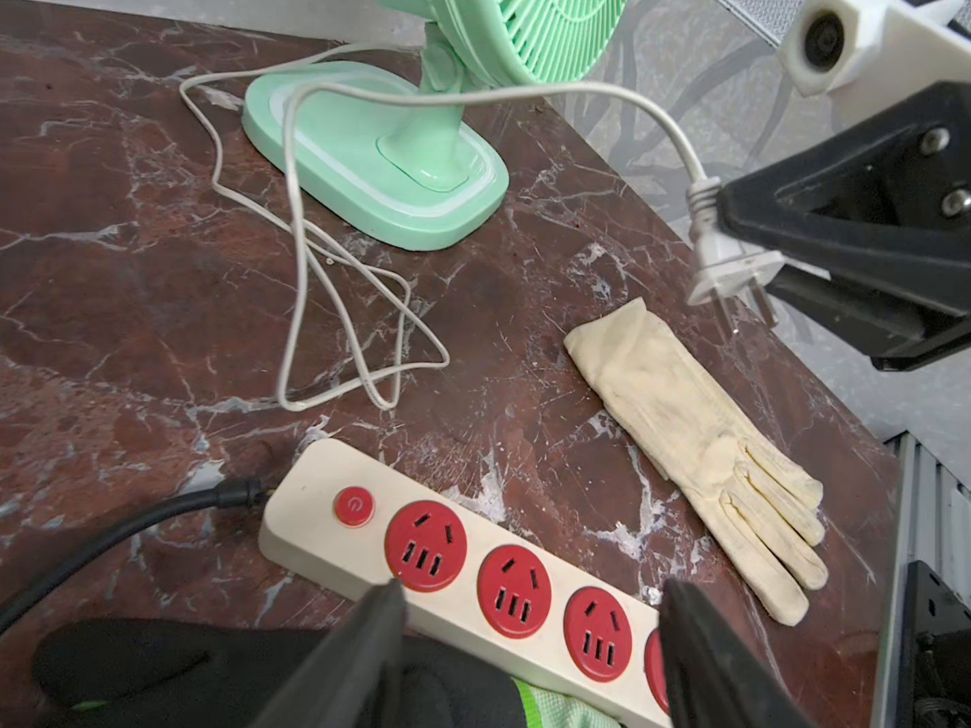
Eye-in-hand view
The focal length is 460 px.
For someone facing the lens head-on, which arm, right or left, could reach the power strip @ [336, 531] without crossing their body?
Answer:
right
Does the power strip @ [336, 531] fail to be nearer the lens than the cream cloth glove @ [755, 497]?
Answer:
no
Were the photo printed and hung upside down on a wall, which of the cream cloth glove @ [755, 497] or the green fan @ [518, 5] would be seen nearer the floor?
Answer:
the green fan
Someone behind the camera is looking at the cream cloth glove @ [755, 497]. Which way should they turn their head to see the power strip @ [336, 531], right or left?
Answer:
left
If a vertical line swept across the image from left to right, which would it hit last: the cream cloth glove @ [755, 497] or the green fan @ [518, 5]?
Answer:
the cream cloth glove
